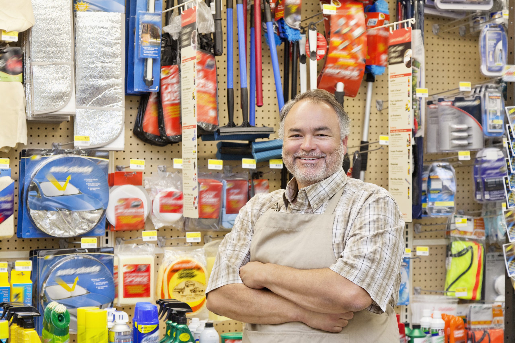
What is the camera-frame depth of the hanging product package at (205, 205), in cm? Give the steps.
Opposite edges: (206, 173), (201, 230)
True size parallel to the image plane ~ 34.4 cm
Size in the image = sqrt((206 - 201)**2 + (230 - 173)**2) = 57 px
Focal length ~ 550 px
Depth = focal length * true size / size in the image = 550 * 34.4 / 57 = 331.9 cm
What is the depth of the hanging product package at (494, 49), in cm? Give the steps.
Opposite edges: (493, 23), (493, 76)
True size parallel to the image plane ~ 37.2 cm
Size in the image = 76 - 23 = 53 px
Depth = focal length * true size / size in the image = 550 * 37.2 / 53 = 386.0 cm
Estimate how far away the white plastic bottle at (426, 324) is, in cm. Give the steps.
Opposite edges: (429, 309), (426, 335)
True size parallel to the image plane ~ 16.1 cm
Size in the image = sqrt((429 - 426)**2 + (335 - 309)**2) = 26 px
Depth = focal length * true size / size in the image = 550 * 16.1 / 26 = 340.6 cm
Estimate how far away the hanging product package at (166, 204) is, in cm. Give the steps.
Opposite edges: (158, 171), (161, 227)
True size parallel to the image plane ~ 32.7 cm
Size in the image = sqrt((161 - 158)**2 + (227 - 171)**2) = 56 px
Depth = focal length * true size / size in the image = 550 * 32.7 / 56 = 321.2 cm
